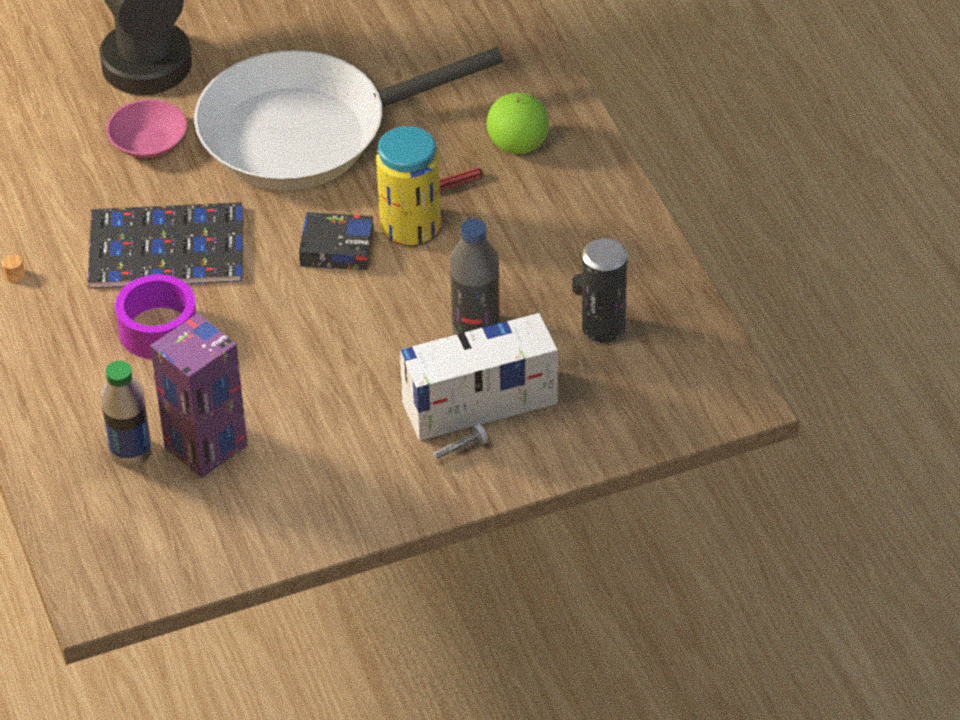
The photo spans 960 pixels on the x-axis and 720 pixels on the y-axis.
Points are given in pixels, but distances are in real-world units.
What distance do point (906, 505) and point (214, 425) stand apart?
1.34 meters

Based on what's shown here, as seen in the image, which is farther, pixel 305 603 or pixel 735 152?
pixel 735 152

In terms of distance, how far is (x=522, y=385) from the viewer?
367.1 centimetres

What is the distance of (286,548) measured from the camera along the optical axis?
3.57 m

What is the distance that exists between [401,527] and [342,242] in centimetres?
44.3

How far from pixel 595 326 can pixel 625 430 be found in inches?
5.76

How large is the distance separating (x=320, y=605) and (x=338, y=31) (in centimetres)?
83.9

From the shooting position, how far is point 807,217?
195.84 inches

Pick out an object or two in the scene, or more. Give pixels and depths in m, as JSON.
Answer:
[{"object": "bolt", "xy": [461, 443], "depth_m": 3.657}]

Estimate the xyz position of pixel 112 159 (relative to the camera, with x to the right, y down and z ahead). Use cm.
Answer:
(-47.2, -25.7, 401.5)

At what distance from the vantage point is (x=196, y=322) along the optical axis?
11.726ft

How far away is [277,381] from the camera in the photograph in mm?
3749

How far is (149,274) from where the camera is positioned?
151.90 inches

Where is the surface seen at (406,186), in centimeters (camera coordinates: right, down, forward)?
(-9.0, -21.2, 381.8)

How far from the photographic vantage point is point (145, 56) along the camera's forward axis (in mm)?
4076

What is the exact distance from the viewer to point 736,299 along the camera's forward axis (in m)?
4.86

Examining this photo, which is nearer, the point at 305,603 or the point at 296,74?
the point at 296,74

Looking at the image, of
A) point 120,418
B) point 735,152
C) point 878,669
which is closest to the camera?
point 120,418
